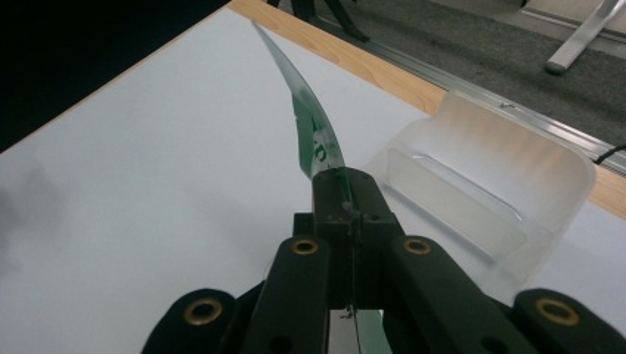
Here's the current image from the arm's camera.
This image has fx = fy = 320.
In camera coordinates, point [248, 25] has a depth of 0.520 m.
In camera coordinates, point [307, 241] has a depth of 0.075 m.
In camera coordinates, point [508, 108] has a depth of 1.075 m.
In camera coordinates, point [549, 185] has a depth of 0.256 m.
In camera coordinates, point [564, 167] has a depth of 0.237 m.
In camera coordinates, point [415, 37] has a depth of 1.328 m.
